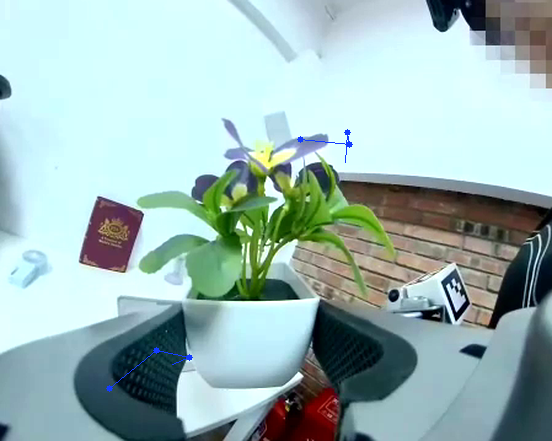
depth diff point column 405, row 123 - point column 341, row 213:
54 cm.
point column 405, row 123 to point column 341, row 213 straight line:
83 cm.
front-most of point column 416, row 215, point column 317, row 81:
Point column 416, row 215.
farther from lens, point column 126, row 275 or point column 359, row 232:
Point column 359, row 232.
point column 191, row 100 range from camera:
59 cm.
